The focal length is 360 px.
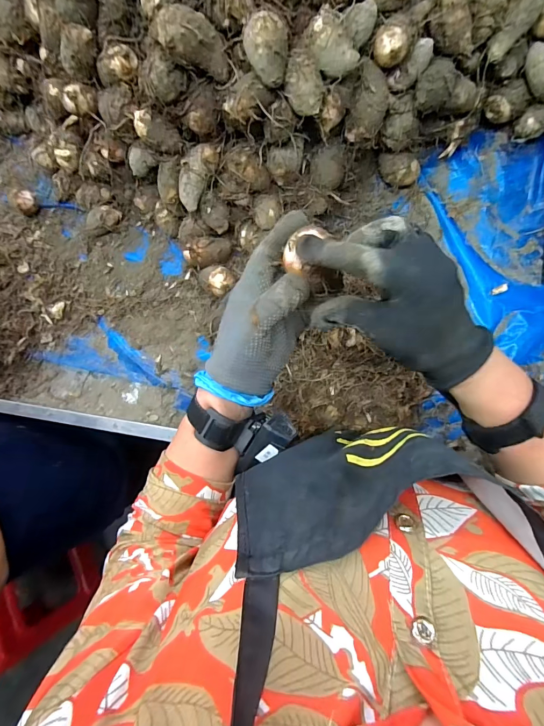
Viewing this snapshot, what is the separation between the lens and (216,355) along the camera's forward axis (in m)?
0.314

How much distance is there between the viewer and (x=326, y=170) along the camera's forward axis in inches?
17.66

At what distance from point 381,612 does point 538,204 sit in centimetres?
53.7

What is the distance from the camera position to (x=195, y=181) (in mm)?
455

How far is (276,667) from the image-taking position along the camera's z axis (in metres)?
0.172

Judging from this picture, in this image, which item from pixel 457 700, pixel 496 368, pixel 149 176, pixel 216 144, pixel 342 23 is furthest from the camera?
pixel 149 176

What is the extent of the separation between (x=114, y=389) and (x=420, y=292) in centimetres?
46.9

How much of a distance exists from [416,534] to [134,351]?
46.1cm

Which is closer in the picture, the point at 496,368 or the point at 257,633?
the point at 257,633

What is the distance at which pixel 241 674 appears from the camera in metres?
0.158

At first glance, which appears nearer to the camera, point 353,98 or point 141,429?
point 353,98

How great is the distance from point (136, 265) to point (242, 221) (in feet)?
0.607

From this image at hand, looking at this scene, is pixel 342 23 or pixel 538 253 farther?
pixel 538 253

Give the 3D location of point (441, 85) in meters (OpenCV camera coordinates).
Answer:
(0.191, -0.314, 0.406)

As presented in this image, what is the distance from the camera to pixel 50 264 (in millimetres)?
579

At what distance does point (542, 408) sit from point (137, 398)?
49.0cm

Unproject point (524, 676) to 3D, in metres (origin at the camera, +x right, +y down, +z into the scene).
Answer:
(0.117, 0.145, 0.166)

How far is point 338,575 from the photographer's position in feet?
0.679

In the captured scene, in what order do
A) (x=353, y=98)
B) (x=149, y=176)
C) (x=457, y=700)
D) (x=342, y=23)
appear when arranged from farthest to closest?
1. (x=149, y=176)
2. (x=353, y=98)
3. (x=342, y=23)
4. (x=457, y=700)

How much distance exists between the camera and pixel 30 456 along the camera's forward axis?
0.500 meters

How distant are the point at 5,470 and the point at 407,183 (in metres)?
0.639

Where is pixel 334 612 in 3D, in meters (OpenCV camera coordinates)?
(0.033, 0.133, 0.191)

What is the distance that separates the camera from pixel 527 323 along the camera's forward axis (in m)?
0.468
